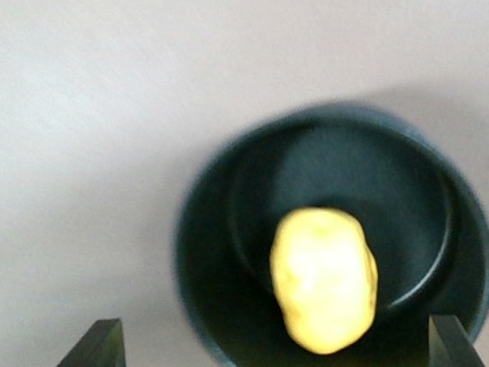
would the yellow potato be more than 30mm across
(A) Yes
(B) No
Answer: (A)
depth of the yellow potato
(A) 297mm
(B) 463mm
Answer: (A)
